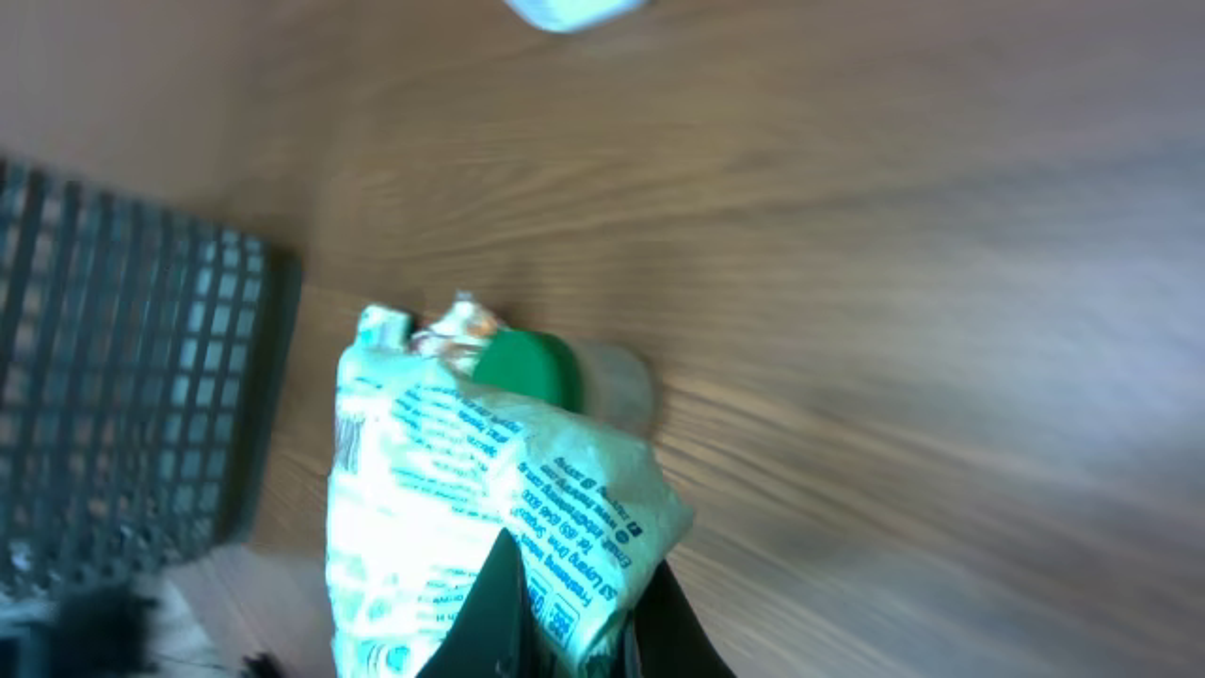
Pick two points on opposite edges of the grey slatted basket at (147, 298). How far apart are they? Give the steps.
Actual size ≈ 34.9 cm
Opposite edges: (149, 204), (149, 571)
Apparent size = 571 − 204 = 367 px
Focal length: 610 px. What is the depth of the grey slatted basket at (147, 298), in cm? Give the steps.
Distance from the camera = focal length × actual size ÷ apparent size = 610 × 34.9 ÷ 367 = 58.0 cm
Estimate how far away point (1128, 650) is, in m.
0.200
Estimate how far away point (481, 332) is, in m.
0.409
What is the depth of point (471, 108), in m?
0.499
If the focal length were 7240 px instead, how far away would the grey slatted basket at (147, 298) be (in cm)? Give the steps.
Distance from the camera = focal length × actual size ÷ apparent size = 7240 × 34.9 ÷ 367 = 688.5 cm
